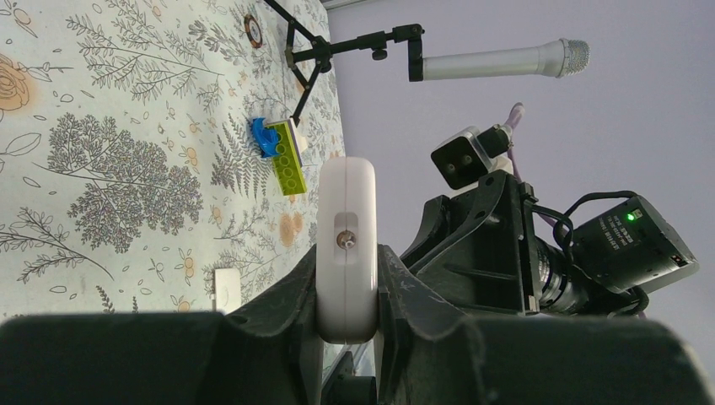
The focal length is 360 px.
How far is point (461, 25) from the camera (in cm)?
79.7
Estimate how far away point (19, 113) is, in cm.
18.9
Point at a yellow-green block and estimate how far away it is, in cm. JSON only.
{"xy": [287, 164], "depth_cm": 46.8}
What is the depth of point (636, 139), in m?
0.734
